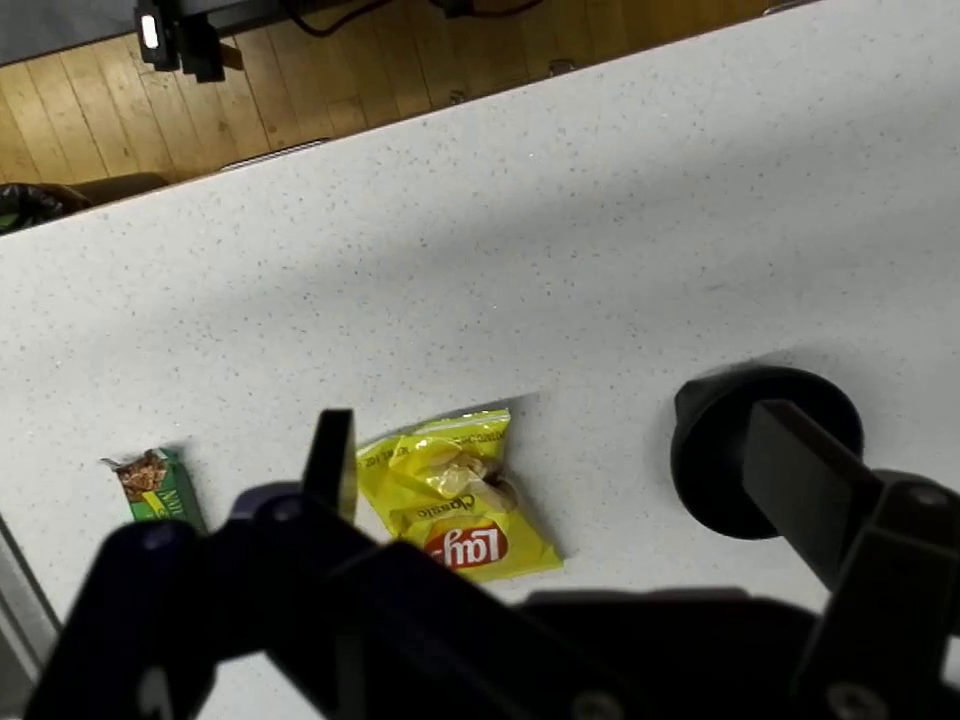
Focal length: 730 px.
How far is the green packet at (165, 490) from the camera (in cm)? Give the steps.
Actual span ≈ 4.4 cm
Endpoints: (131, 509), (189, 477)
Span in the image = √((189 - 131)² + (509 - 477)²) = 66 px
Depth = focal length × actual span / span in the image = 730 × 4.4 / 66 = 48.7 cm
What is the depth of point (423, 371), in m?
0.512
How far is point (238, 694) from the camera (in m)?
0.606
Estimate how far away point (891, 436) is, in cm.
54.0
